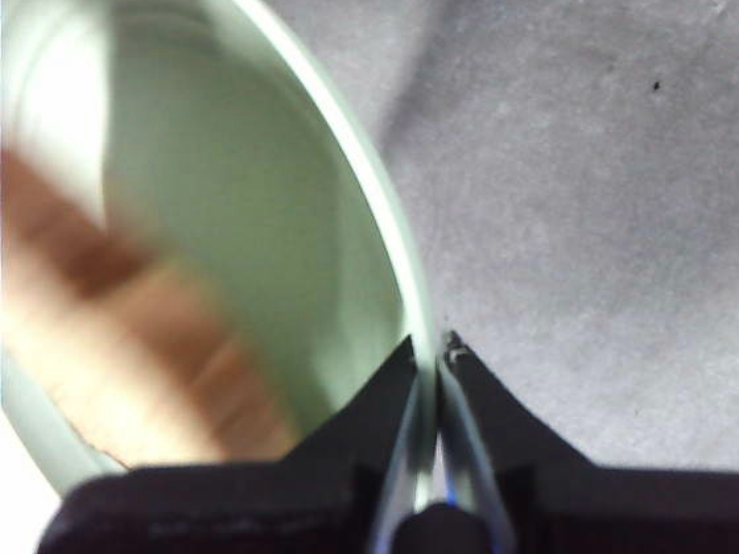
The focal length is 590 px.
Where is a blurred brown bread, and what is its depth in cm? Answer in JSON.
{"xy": [118, 317], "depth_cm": 17.1}
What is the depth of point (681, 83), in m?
0.286
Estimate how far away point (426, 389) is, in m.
0.115
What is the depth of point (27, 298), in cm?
17.4
